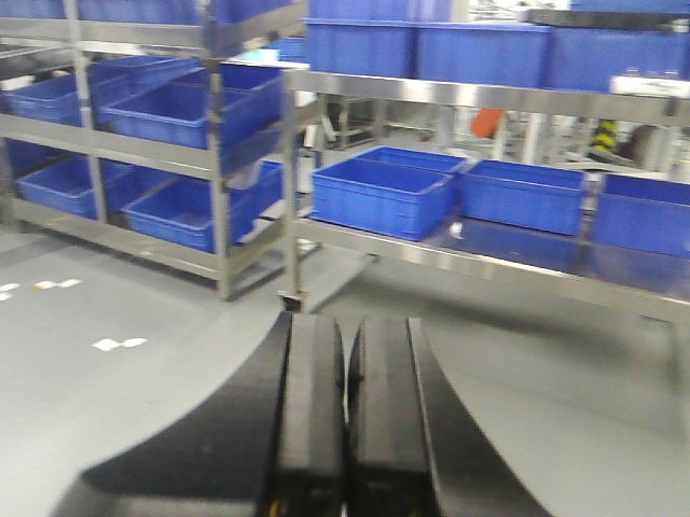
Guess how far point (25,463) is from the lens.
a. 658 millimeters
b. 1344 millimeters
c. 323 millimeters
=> b
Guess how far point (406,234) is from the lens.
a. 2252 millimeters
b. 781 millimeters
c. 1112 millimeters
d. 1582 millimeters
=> d
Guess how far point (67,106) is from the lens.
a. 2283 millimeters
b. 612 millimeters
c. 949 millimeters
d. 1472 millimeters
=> a
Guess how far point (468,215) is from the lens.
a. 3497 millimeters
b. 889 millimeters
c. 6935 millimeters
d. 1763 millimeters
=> d
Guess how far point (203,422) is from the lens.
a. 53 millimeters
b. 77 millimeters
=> b
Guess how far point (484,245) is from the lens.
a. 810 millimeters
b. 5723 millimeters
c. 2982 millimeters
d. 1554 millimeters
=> d
